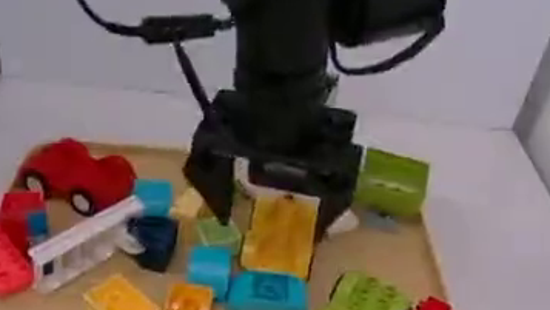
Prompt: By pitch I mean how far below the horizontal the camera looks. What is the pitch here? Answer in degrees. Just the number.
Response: 34

